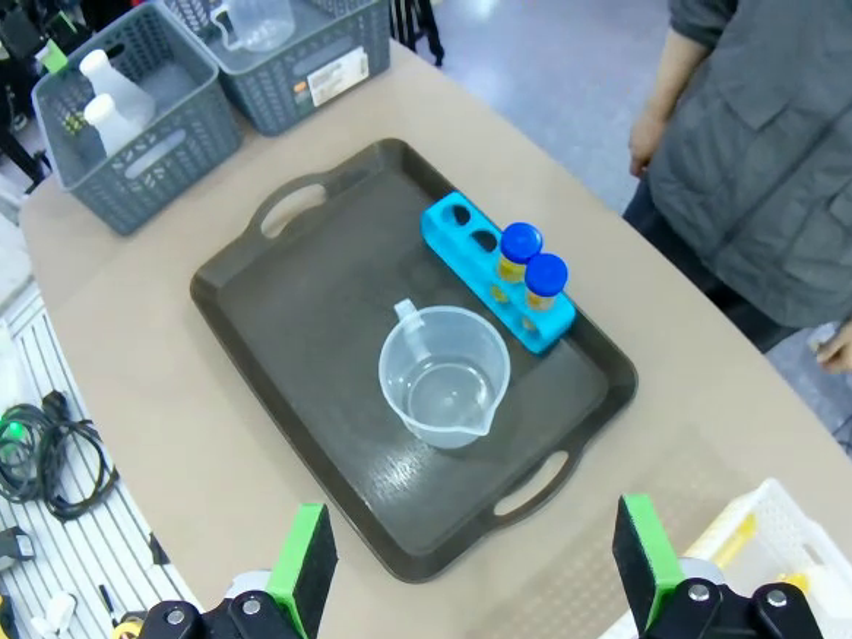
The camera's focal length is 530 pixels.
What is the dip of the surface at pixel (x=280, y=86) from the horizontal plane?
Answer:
85°
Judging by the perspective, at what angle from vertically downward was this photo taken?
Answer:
23°
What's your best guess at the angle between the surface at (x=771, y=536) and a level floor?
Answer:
76°
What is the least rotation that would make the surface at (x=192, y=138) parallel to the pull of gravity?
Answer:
4°
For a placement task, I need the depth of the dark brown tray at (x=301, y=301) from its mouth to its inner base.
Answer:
0.024 meters
